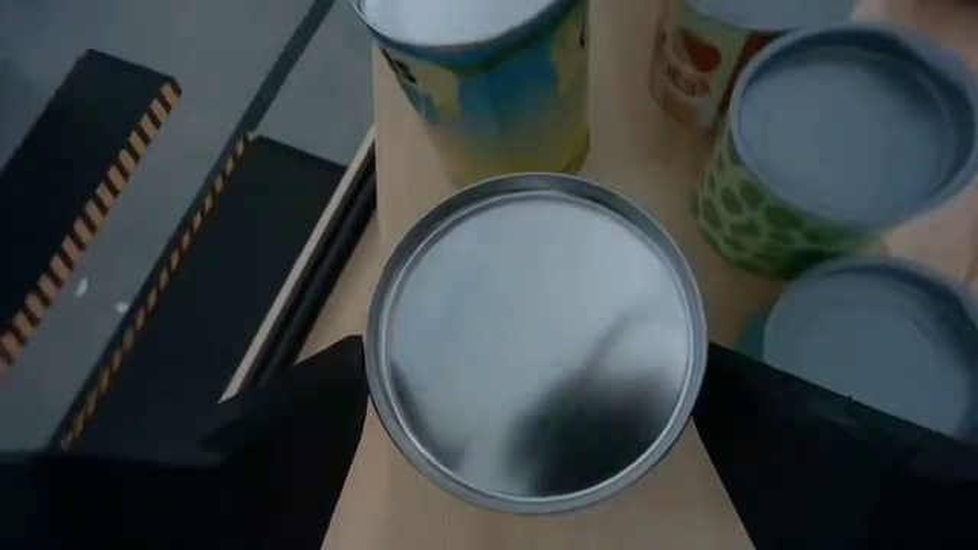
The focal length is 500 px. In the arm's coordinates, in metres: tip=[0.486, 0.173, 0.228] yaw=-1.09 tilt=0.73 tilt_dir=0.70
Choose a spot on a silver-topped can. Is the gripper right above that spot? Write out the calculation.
Silver-topped can: at (534, 344)
Where the gripper would land: (538, 366)
Error right in the image ≈ 0.002 m
Error up in the image ≈ 0.001 m
Image right, in the arm's axes = (cos(yaw), sin(yaw)) = (cos(-1.09), sin(-1.09)) = (0.462, -0.887)
Image up, in the arm's axes = (-sin(yaw), cos(yaw)) = (0.887, 0.462)
Move = error right × image right + error up × image up = 0.002 × (0.462, -0.887) + 0.001 × (0.887, 0.462) = (0.002, -0.001) m
Target = tip + move = (0.486, 0.173) + (0.002, -0.001) = (0.488, 0.172) m
Length of the move = √(0.002² + (-0.001)²) = 0.002 m
Lined up (within 0.02 m)? 0.002 < 0.02, so yes
